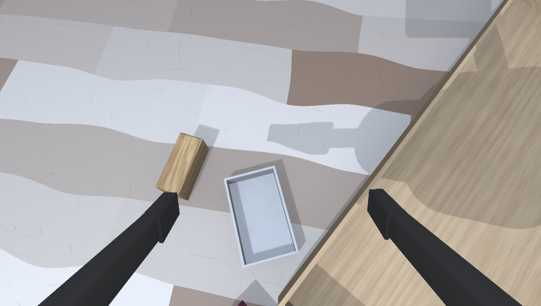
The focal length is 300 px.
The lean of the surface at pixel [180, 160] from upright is 90 degrees.
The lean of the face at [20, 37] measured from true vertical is 90 degrees.
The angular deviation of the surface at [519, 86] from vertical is 90 degrees.
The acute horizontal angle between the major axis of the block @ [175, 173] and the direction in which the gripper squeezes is 71 degrees.
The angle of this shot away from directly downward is 20 degrees.
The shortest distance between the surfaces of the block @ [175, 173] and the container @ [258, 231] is 1 in.
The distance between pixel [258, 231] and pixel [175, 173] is 3 in.
